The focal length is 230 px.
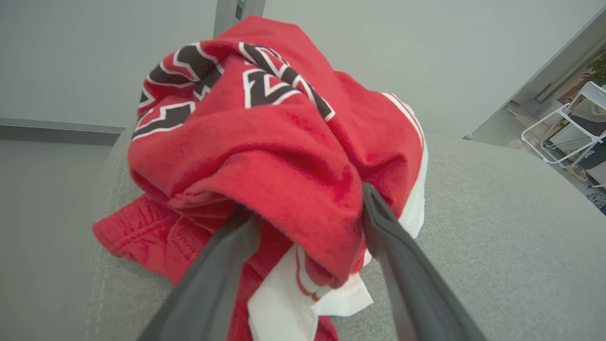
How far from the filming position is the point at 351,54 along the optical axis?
555 millimetres

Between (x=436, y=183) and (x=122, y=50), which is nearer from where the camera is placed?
(x=436, y=183)

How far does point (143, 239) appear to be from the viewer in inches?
5.01

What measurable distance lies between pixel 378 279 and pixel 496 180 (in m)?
0.344

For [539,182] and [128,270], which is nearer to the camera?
[128,270]

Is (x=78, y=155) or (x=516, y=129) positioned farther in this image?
(x=516, y=129)

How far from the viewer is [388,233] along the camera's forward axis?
0.267 feet

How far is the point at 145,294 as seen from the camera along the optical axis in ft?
0.459

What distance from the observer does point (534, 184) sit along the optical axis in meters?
0.427

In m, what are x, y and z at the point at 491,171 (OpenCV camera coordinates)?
(0.326, -0.028, 0.393)

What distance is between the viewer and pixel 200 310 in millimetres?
61

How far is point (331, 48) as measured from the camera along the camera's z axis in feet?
1.740

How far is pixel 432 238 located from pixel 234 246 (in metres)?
0.211

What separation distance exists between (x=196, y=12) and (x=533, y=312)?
0.637 metres

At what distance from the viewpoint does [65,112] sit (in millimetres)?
473

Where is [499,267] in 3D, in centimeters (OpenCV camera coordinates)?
(20.1, 8.2, 23.0)

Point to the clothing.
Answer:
(284, 142)

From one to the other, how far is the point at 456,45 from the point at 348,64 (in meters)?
0.308
